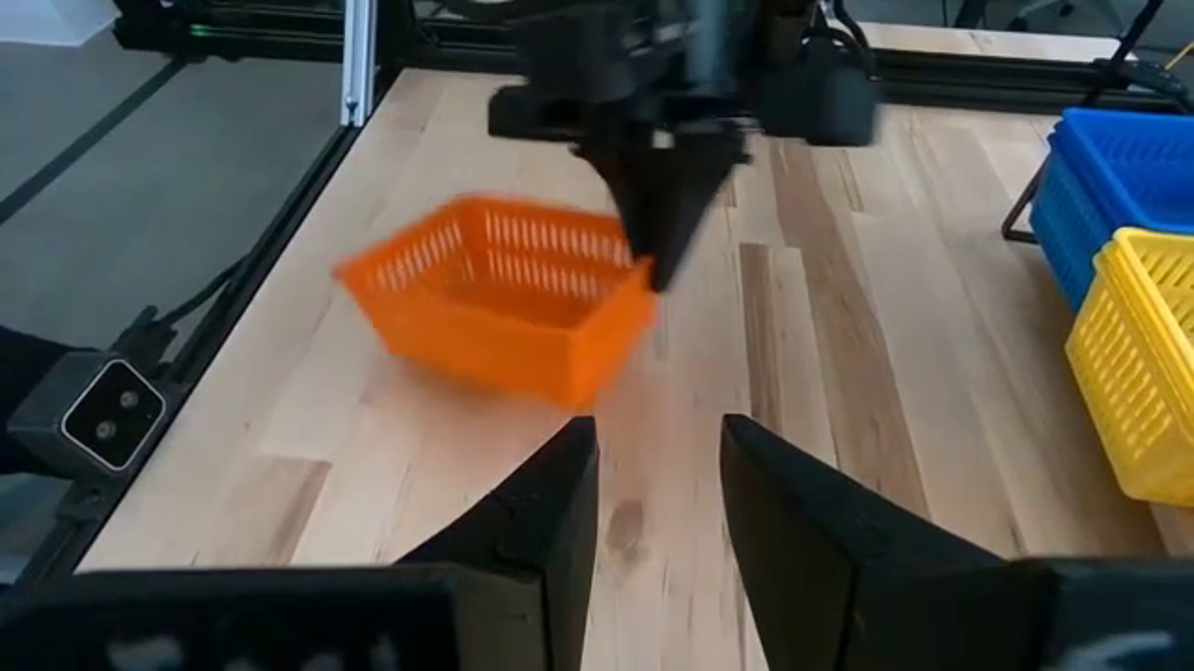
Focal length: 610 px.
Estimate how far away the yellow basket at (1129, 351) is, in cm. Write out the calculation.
True size ≈ 12.1 cm
Edge pixels: (1129, 228), (1129, 494)
Size in the image = 494 - 228 = 266 px
Distance from the camera = focal length × true size / size in the image = 610 × 12.1 / 266 = 27.7 cm
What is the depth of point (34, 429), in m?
0.258
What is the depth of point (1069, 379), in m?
0.363
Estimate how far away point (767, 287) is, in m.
0.408
